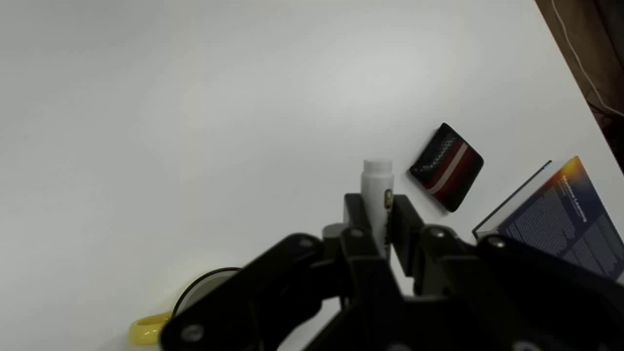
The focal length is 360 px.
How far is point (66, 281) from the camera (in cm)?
33.2
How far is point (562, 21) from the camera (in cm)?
203.4
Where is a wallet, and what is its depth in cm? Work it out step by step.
Position in the image: (445, 169)
Edges: (424, 149), (471, 185)
Span in the image = √((471 − 424)² + (185 − 149)²) = 59 px
Physical span ≈ 8.6 cm
Distance = focal length × physical span / span in the image = 360 × 8.6 / 59 = 52.5 cm
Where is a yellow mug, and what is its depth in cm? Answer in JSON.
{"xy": [144, 330], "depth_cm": 29.1}
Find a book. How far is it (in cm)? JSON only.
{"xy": [553, 216], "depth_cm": 54.9}
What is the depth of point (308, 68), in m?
0.48
